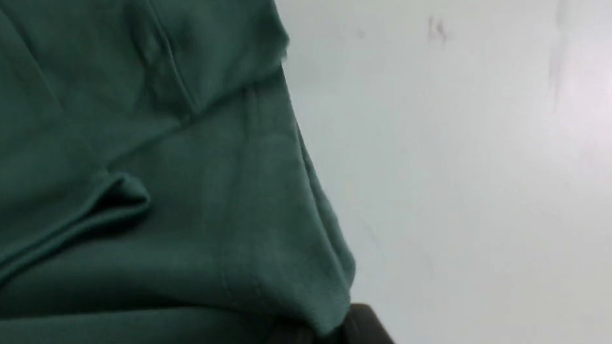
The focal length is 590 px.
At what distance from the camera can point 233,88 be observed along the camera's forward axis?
0.18m

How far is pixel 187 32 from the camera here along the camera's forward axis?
180mm

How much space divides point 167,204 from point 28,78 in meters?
0.06

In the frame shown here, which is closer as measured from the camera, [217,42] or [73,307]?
[73,307]

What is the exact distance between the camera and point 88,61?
180 millimetres

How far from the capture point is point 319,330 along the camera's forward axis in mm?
103

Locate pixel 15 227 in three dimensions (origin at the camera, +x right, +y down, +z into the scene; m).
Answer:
(-0.082, 0.016, 0.167)

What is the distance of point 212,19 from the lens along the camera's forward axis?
183mm

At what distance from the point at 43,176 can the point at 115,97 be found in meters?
0.03

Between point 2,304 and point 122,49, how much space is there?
0.08m

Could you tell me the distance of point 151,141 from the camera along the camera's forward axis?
7.07 inches

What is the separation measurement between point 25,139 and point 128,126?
1.16 inches

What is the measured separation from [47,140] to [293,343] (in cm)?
11.5

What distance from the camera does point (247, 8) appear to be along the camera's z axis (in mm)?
187

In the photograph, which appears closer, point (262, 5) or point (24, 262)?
point (24, 262)

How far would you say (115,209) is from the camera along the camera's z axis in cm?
17.0

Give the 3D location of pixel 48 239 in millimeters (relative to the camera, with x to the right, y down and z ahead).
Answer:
(-72, 19, 164)

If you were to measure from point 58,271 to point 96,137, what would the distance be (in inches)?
1.63

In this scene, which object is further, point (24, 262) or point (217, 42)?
point (217, 42)

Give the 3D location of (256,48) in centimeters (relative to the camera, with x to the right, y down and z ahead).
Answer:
(-1.6, -3.9, 18.7)

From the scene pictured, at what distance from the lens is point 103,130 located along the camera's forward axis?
0.18m
